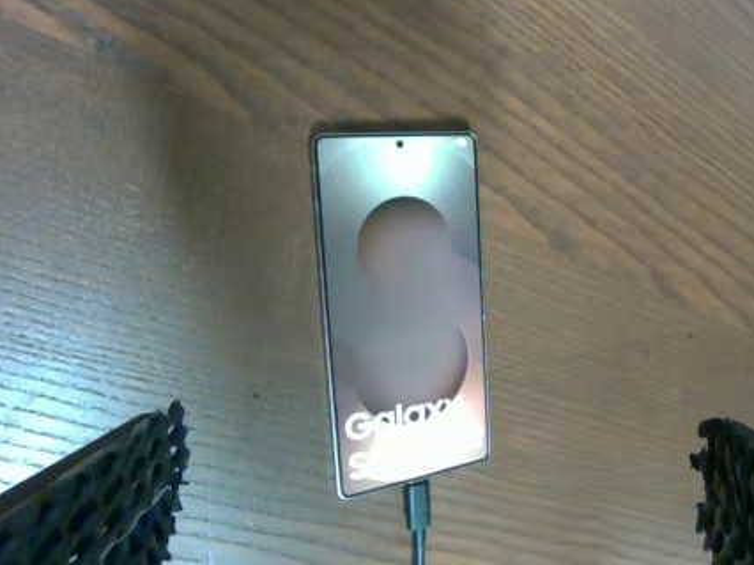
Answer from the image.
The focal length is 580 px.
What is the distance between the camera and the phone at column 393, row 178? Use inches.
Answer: About 10.0 inches from the camera.
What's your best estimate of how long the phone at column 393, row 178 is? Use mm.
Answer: Estimated 160 millimetres.
